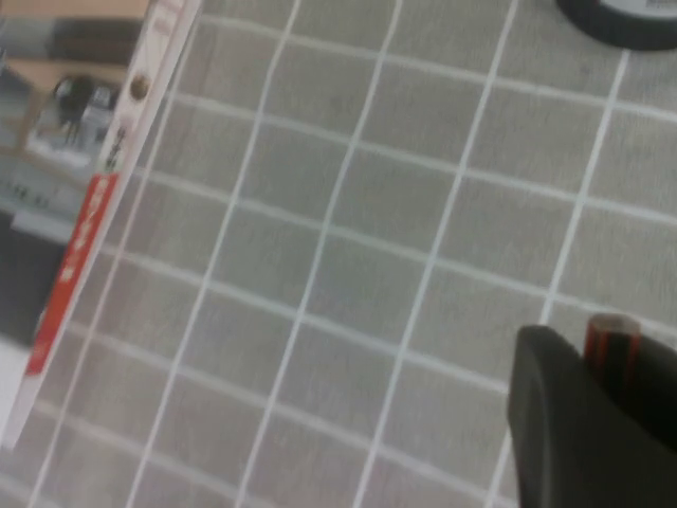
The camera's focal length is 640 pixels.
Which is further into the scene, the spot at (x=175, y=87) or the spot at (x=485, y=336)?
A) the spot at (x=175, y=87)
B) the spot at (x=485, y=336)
A) the spot at (x=175, y=87)
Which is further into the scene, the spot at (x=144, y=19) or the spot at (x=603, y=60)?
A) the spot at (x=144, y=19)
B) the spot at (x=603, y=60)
A) the spot at (x=144, y=19)
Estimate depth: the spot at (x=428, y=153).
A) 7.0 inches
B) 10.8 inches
B) 10.8 inches
